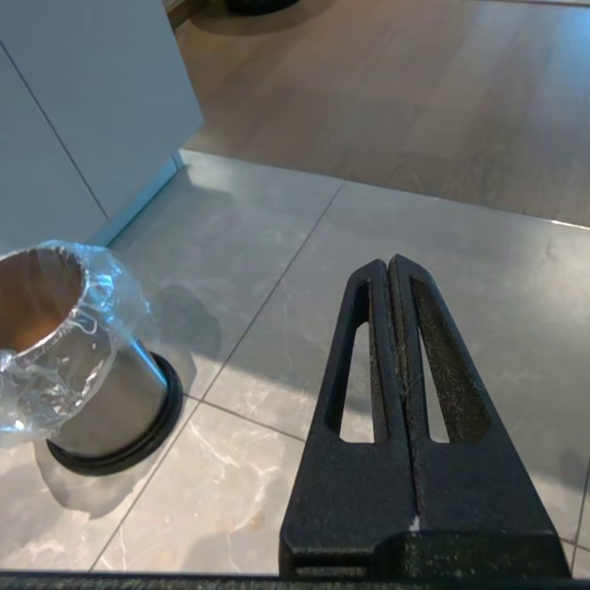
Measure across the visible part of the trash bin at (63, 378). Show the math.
True size ≈ 34.4 cm
Edges: (11, 252), (103, 473)
Size in the image = sqrt((103 - 11)^2 + (473 - 252)^2) = 239 px
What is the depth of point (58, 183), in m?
0.90
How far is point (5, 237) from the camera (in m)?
0.84
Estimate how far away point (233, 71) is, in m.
1.51
